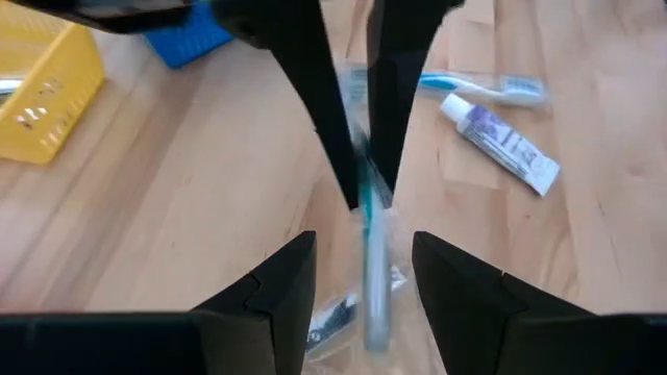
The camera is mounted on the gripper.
Q: How far is the white tube seen at (483,128) beyond where the jaws currently end, along the gripper axis? Reply in plain English.
A: Only counting the approach direction, the white tube seen at (483,128) is forward of the fingertip plane by 15.8 centimeters.
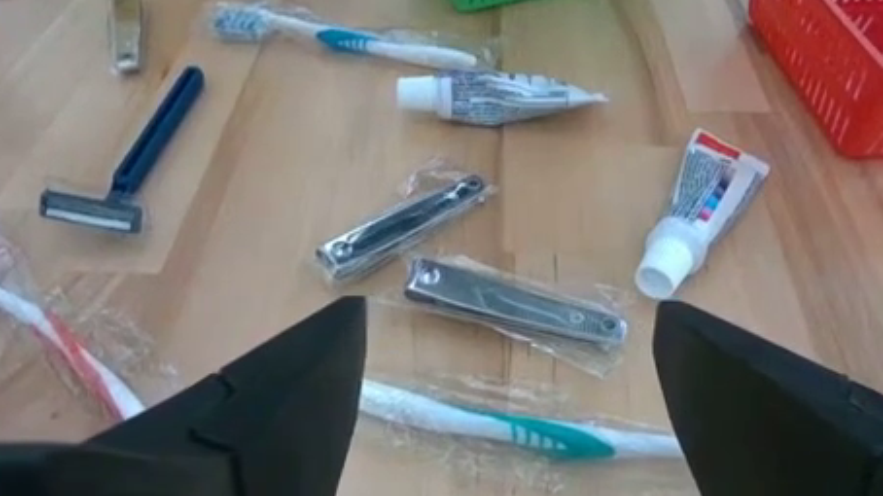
Q: How far is the blue-handled razor beyond where the jaws currently end, along the gripper axis? Reply in plain English.
A: Only counting the approach direction, the blue-handled razor is forward of the fingertip plane by 14.6 centimeters.
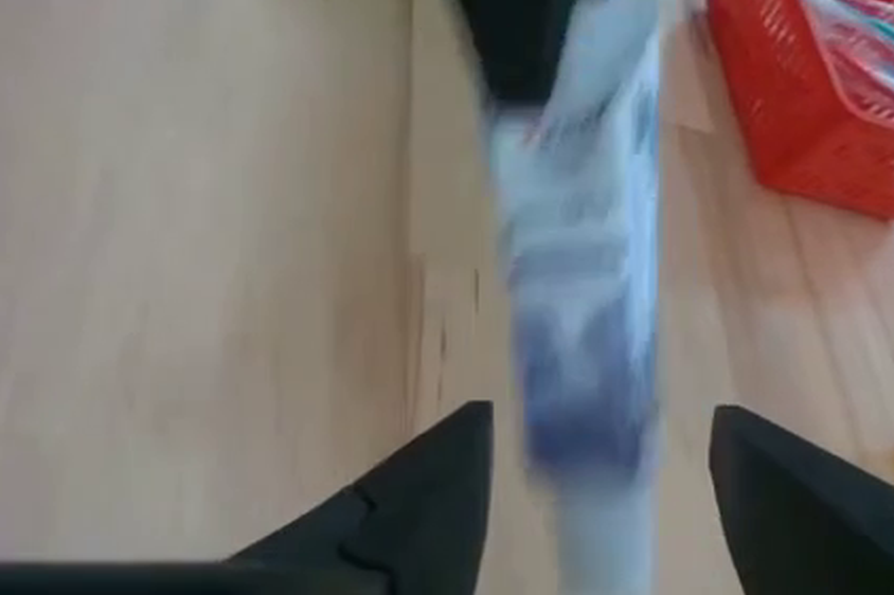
Q: How far is the white-and-blue toothpaste tube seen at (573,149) beyond where the jaws currently end, along the gripper axis? Reply in plain English.
A: Only counting the approach direction, the white-and-blue toothpaste tube is forward of the fingertip plane by 2.0 centimeters.
